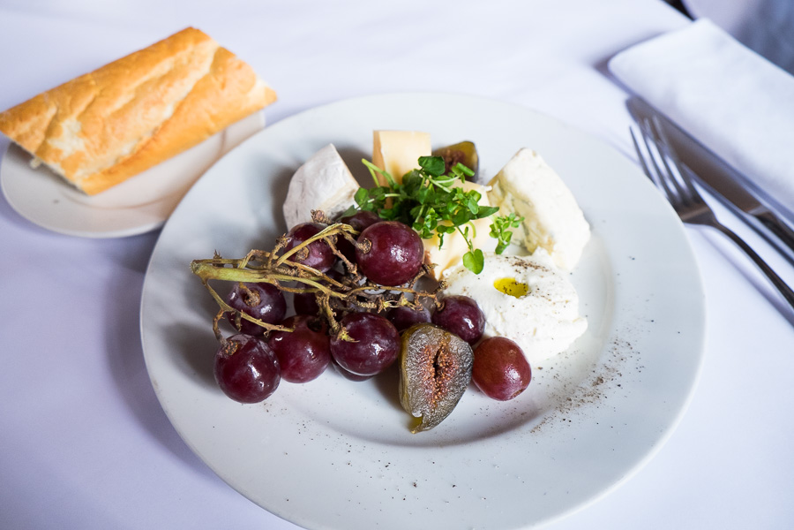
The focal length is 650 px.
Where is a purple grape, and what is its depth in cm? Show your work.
Pixel: (246, 368)
Opposite edges: (227, 339), (266, 397)
Size in the image = sqrt((266 - 227)^2 + (397 - 339)^2) = 70 px
True size ≈ 2.7 cm
Distance from the camera = focal length * true size / size in the image = 650 * 2.7 / 70 = 25.1 cm
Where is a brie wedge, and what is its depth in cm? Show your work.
Pixel: (541, 208)
Opposite edges: (507, 162), (578, 261)
Size in the image = sqrt((578 - 507)^2 + (261 - 162)^2) = 122 px
True size ≈ 6.0 cm
Distance from the camera = focal length * true size / size in the image = 650 * 6.0 / 122 = 32.0 cm
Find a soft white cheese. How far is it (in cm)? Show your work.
Pixel: (527, 311)
Opposite edges: (460, 265), (581, 334)
Size in the image = sqrt((581 - 460)^2 + (334 - 265)^2) = 139 px
True size ≈ 6.3 cm
Distance from the camera = focal length * true size / size in the image = 650 * 6.3 / 139 = 29.5 cm
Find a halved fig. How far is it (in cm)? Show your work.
Pixel: (432, 374)
Opposite edges: (426, 429), (437, 326)
Size in the image = sqrt((437 - 426)^2 + (429 - 326)^2) = 104 px
True size ≈ 4.2 cm
Distance from the camera = focal length * true size / size in the image = 650 * 4.2 / 104 = 26.2 cm
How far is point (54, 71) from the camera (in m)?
0.40
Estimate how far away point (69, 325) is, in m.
0.29
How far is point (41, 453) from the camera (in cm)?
25.6
